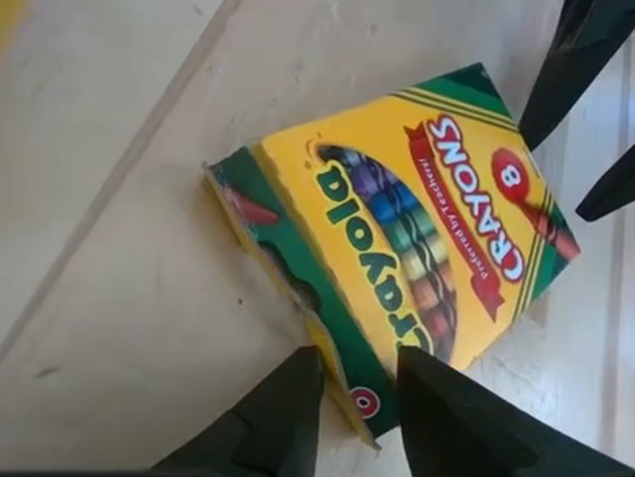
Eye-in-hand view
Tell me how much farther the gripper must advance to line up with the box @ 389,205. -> 0.6in
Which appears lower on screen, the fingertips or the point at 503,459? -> the point at 503,459
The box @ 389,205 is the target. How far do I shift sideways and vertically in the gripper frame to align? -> 0.3in to the right; 1.3in up
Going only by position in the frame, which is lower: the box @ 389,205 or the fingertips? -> the fingertips
